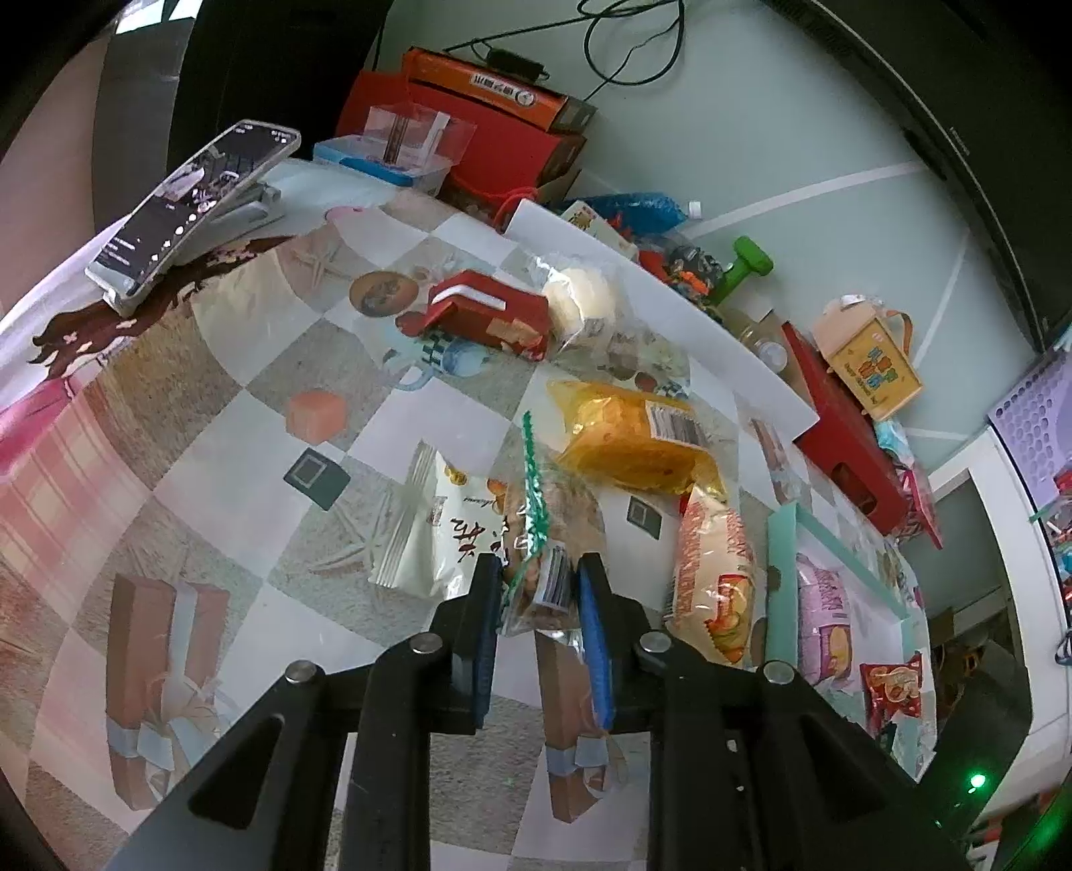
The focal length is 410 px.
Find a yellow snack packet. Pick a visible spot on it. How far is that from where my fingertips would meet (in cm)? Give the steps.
Where the fingertips would meet: at (533, 568), depth ~ 13.1 cm
Yellow snack packet: at (634, 439), depth ~ 19.9 cm
Ahead = object depth - fingertip depth = 19.9 - 13.1 = 6.8 cm
Right of the fingertips ~ 5.0 cm
Down from the fingertips ~ -4.5 cm
Straight-line distance = sqrt(ahead**2 + right**2 + down**2) = sqrt(6.8**2 + 5.0**2 + (-4.5)**2) = 9.6 cm
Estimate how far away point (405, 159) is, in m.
0.340
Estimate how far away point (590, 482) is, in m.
0.222
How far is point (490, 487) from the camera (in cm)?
17.4
